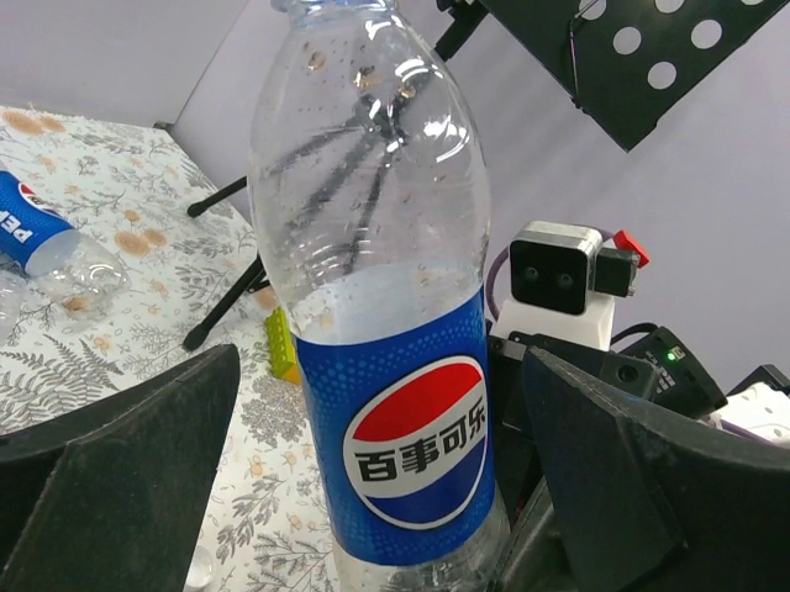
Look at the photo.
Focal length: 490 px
(1) Project the fingertip-to-bottle at (368, 181) vector onto the approach axis: how long is it in m? Digits only.
Solution: 0.015
(2) To get my fingers lined up with the bottle at (368, 181), which way and how far do I move sideways in m?
Solution: 0.003 left
